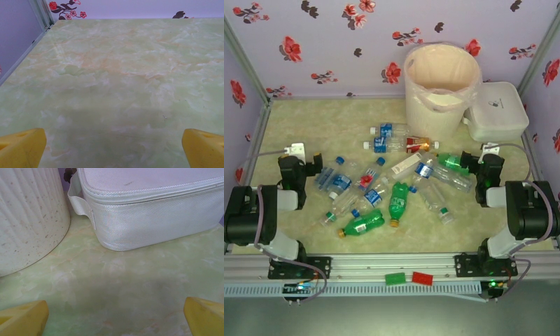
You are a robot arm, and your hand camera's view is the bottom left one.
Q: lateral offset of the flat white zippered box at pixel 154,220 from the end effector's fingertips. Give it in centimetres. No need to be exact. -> Something like 5 cm to the right.
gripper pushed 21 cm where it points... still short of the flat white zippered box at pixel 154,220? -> No
